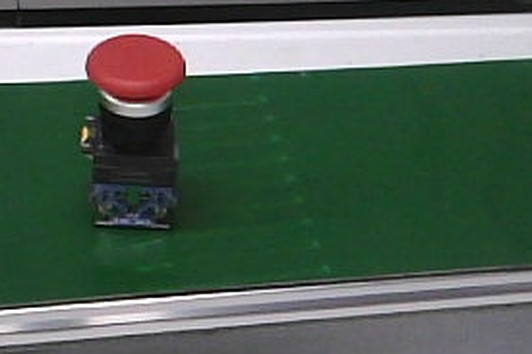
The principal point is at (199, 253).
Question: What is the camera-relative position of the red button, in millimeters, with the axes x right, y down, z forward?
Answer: (-24, -69, 355)

